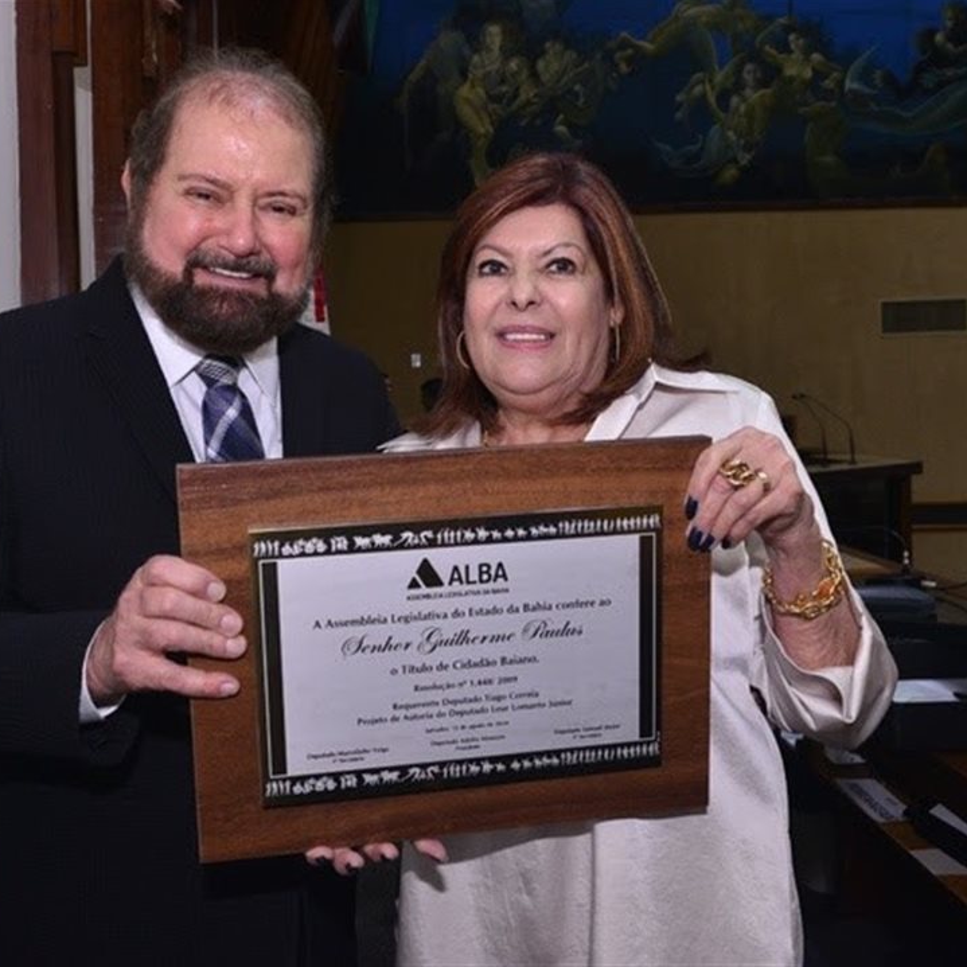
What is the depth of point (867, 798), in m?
3.65
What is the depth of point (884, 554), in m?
4.17
